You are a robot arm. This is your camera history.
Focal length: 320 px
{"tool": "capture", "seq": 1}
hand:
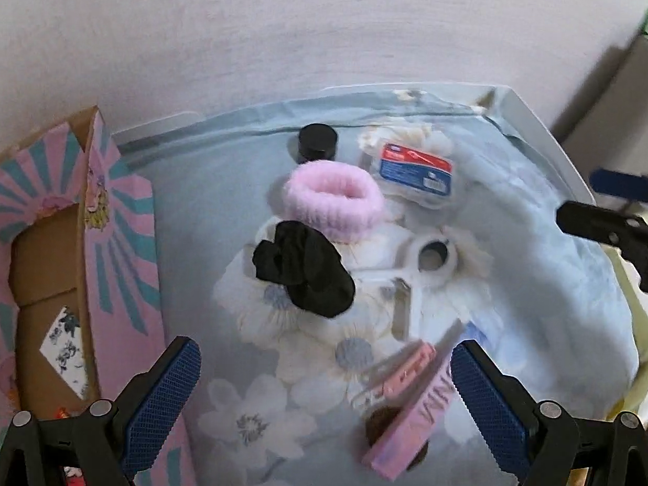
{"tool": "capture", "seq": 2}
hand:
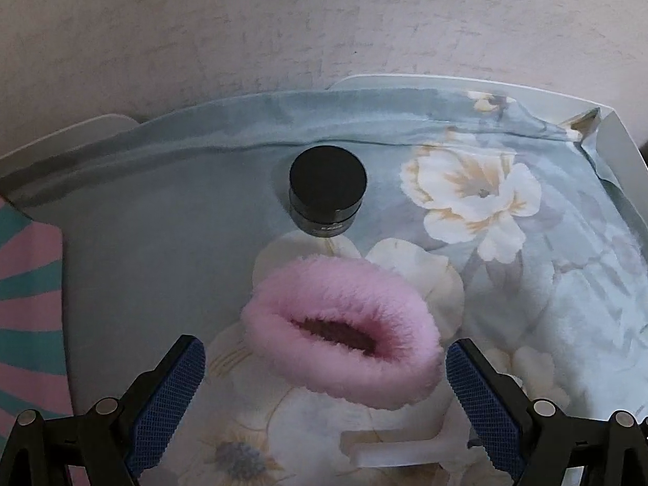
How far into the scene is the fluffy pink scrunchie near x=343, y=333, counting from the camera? Around 13.1 cm.
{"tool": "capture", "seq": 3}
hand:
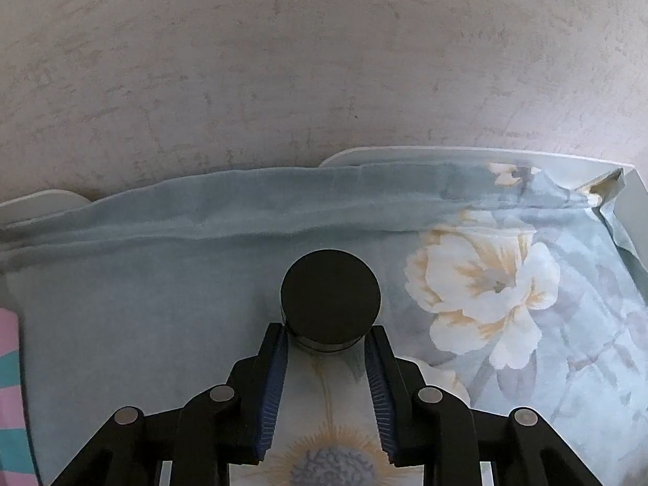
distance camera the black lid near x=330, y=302 Around 10.7 cm.
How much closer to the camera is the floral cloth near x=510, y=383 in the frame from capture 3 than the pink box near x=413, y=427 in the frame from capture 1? 7.3 cm.
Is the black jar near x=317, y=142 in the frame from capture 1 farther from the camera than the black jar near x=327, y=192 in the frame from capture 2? Yes.
